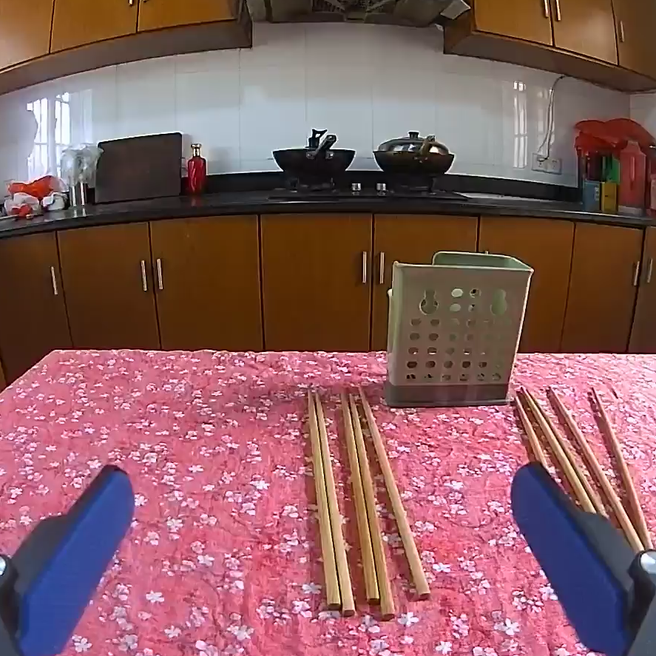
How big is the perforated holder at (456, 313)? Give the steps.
Real size ≈ 15.4 cm
Edges: (455, 405), (462, 252)
Apparent size = sqrt((462 - 455)^2 + (405 - 252)^2) = 153 px
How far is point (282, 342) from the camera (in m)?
1.574
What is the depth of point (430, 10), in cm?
146.7
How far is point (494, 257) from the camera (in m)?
0.433
